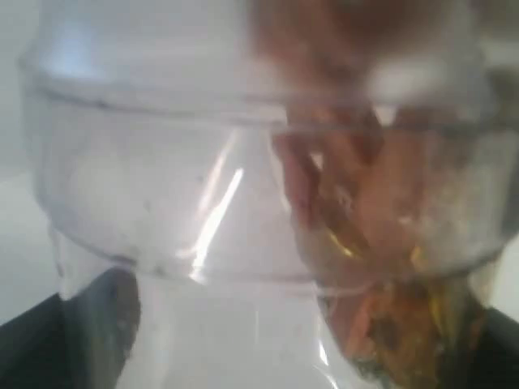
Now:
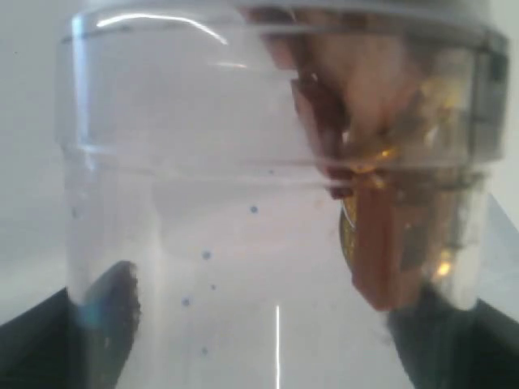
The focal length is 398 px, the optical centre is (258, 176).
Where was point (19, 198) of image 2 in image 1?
out of view
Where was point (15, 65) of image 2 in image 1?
out of view
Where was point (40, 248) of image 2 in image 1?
out of view
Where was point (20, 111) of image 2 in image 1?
out of view
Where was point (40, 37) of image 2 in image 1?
out of view
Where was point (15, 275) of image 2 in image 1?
out of view
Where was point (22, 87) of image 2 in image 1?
out of view
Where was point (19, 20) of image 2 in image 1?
out of view
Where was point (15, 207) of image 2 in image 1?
out of view
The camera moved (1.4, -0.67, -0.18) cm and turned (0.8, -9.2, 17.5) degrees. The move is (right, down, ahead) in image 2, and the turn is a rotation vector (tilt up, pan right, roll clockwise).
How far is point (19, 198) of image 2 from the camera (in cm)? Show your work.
In image 1: out of view, so can't triangulate
Depth by eye ≈ 40.0 cm
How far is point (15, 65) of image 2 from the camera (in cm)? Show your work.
In image 1: out of view, so can't triangulate
Depth by eye ≈ 40.6 cm
